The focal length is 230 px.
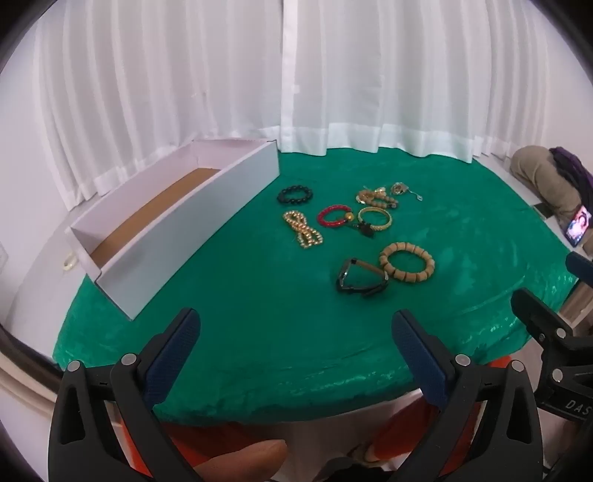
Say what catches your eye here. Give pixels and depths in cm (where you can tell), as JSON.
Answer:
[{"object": "long white open box", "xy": [178, 237], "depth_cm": 34.1}, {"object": "gold bangle", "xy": [374, 219]}, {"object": "black watch", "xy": [360, 279], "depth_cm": 31.1}, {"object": "green cloth", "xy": [259, 315], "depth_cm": 28.3}, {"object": "gold bead strand", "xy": [303, 234]}]

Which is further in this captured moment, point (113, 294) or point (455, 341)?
point (113, 294)

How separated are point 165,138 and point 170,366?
0.818 meters

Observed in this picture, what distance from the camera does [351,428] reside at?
577 millimetres

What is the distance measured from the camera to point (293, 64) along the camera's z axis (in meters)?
0.514

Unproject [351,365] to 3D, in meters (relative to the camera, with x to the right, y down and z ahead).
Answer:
(0.063, 0.132, 0.222)

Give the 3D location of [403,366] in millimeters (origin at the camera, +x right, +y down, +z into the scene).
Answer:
(123, 136, 210)

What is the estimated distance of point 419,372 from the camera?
0.071 m

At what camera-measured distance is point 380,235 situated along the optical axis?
0.376 metres

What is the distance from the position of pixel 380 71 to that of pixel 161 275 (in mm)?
760

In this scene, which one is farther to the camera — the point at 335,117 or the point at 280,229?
the point at 335,117

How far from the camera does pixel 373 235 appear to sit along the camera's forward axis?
37.8 centimetres

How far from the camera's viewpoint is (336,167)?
58.5 centimetres

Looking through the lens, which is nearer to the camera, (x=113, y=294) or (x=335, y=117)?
(x=113, y=294)

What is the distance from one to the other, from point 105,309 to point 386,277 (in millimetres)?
470

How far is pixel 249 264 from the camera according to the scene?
1.150 feet

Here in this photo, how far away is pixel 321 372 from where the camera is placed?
220 millimetres

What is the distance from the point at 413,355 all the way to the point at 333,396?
6.59 inches
